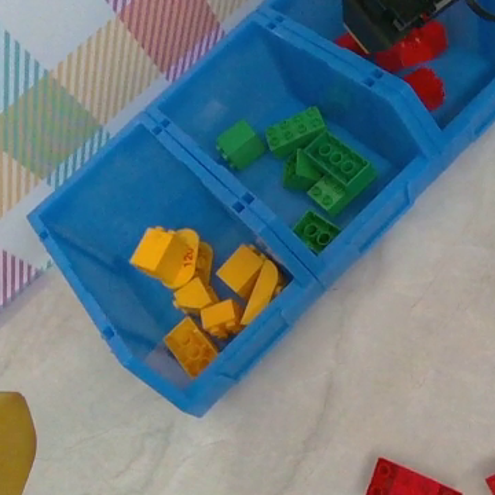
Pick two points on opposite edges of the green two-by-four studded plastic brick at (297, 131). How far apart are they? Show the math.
Actual span ≈ 6.3 cm
Edges: (268, 146), (323, 120)
Apparent span = √((323 − 268)² + (146 − 120)²) = 61 px
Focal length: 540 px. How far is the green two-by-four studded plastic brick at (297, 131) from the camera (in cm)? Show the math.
Depth = focal length × actual span ÷ apparent span = 540 × 6.3 ÷ 61 = 55.8 cm
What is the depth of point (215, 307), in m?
0.490
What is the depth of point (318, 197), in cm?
52.6
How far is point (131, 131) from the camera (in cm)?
51.7
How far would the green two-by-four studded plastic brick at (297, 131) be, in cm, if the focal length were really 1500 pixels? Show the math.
Depth = focal length × actual span ÷ apparent span = 1500 × 6.3 ÷ 61 = 154.9 cm
